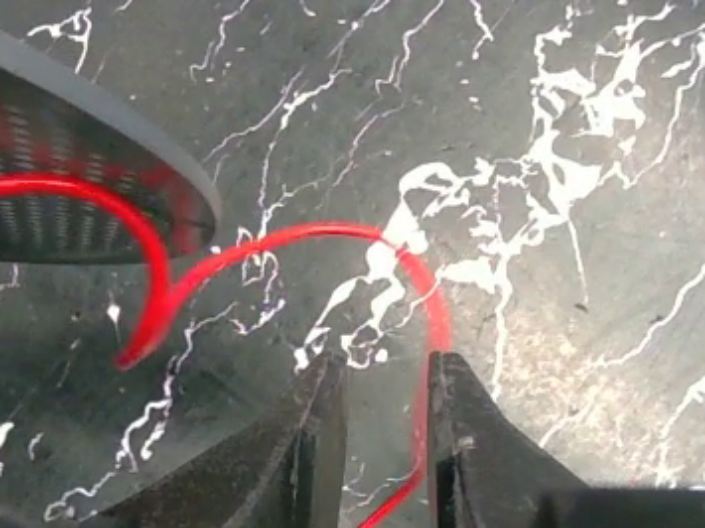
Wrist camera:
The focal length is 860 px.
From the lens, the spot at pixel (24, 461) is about 12 inches away.
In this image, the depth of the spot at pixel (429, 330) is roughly 12 inches.
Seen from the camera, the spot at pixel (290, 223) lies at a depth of 13 inches.
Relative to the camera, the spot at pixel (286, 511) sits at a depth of 4 inches.
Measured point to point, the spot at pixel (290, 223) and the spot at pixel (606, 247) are 5 inches apart.
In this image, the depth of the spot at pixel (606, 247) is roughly 12 inches.
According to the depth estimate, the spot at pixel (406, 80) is 13 inches from the camera.
